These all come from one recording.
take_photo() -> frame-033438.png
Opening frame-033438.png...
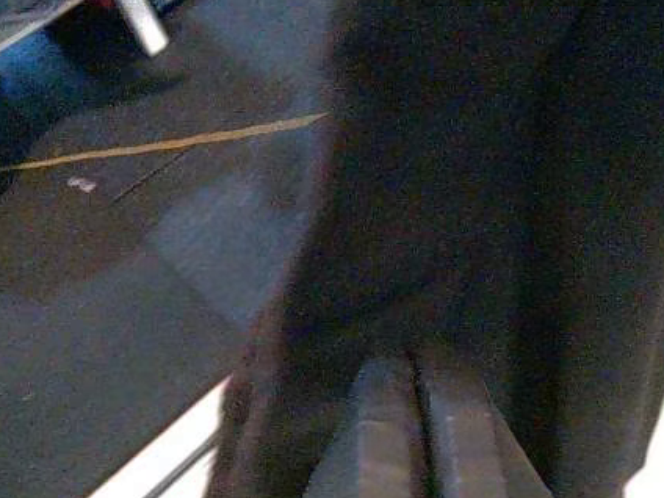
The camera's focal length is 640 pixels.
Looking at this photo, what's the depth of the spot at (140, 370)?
0.944m
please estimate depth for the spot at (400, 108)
0.086m
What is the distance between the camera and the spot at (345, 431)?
0.075m
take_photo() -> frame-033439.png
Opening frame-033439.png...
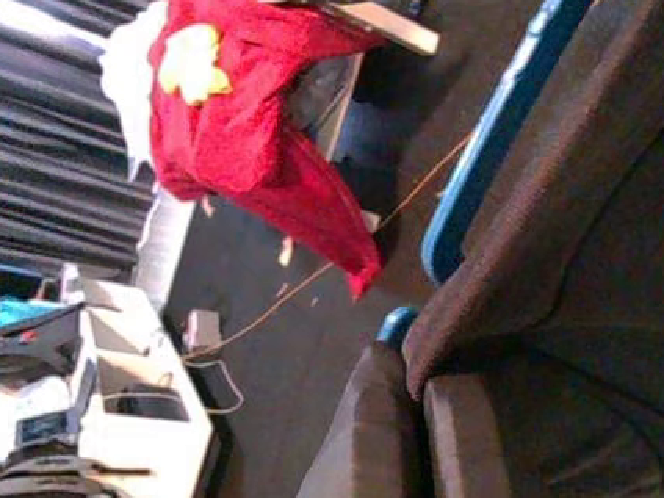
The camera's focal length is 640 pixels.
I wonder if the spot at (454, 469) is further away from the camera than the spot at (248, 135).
No
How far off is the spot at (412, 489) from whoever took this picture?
0.069m
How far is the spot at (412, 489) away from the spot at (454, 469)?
0.006m
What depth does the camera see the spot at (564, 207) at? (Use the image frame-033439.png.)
0.080m
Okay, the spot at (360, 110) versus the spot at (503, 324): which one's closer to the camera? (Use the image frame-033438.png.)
The spot at (360, 110)
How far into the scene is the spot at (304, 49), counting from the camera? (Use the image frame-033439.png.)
1.210m
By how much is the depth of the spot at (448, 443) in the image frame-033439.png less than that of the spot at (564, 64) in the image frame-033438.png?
0.028m
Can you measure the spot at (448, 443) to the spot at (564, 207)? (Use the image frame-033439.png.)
0.033m
